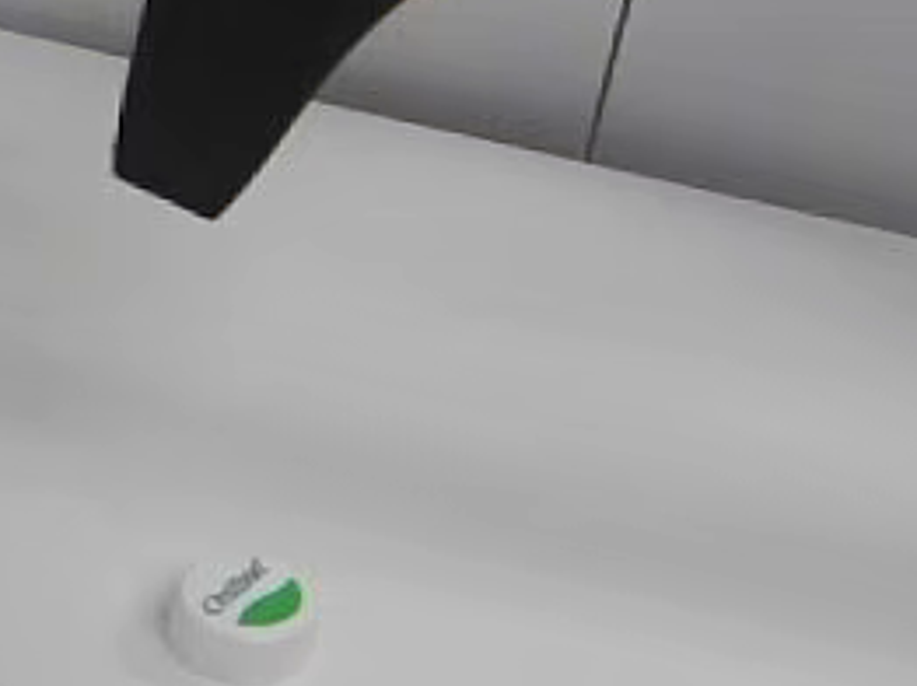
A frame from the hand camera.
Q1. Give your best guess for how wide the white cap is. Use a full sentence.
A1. A grasp on the white cap requires a jaw opening of about 3.3cm.

